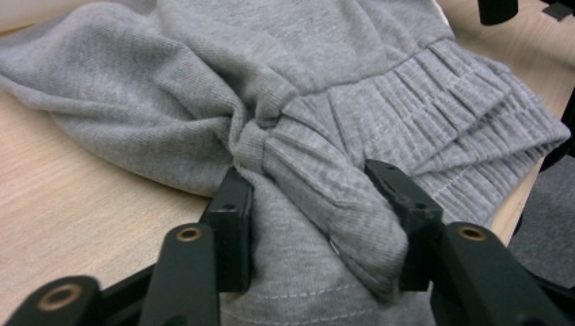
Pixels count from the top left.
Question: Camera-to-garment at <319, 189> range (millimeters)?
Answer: 80

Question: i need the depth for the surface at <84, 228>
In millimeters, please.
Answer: 97

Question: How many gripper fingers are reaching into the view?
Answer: There are two gripper fingers.

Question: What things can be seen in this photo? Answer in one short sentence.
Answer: A grey garment with a ribbed band, a light wooden table, a black gripper and a bit of grey floor are in view.

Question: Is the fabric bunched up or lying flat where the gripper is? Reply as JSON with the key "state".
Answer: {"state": "bunched up"}

